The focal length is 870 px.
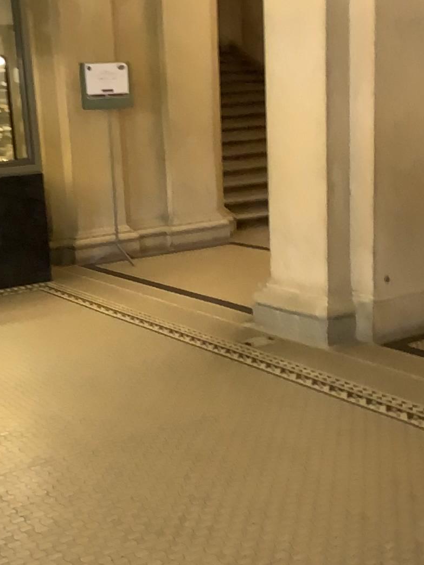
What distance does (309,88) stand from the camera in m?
4.97

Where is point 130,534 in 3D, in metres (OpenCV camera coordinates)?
(-0.27, 0.85, 2.90)

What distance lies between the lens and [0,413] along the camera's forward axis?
413cm

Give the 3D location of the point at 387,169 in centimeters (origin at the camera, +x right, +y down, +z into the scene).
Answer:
(97, -62, 492)

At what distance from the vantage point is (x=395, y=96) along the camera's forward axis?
191 inches

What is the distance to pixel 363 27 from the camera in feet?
15.8

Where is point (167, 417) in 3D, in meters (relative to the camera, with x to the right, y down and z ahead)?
(-0.20, 0.62, 4.00)

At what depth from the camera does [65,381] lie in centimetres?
458

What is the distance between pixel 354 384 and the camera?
14.1ft

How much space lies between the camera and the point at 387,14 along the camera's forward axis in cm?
478

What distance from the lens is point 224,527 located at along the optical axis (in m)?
2.94

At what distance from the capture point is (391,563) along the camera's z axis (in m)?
2.67
